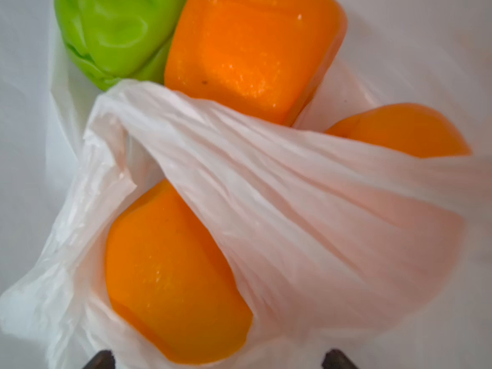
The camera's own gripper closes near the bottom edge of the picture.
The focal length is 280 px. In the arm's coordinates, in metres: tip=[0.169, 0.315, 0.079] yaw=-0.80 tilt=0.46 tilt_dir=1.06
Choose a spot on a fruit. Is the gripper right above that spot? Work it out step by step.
Fruit: at (261, 29)
Where the gripper would land: (229, 297)
Offset right in the picture ≈ 0.017 m
Offset up in the picture ≈ 0.105 m
Picture right, in the arm's axes = (cos(yaw), sin(yaw)) = (cos(-0.80), sin(-0.80)) = (0.697, -0.717)
Picture up, in the arm's axes = (-sin(yaw), cos(yaw)) = (0.717, 0.697)
Move = offset right × picture right + offset up × picture up = 0.017 × (0.697, -0.717) + 0.105 × (0.717, 0.697) = (0.087, 0.061) m
Goal = tip + move = (0.169, 0.315) + (0.087, 0.061) = (0.256, 0.376) m
Distance to move = √(0.087² + 0.061²) = 0.106 m
Lined up (within 0.02 m)? 0.106 ≥ 0.02, so no
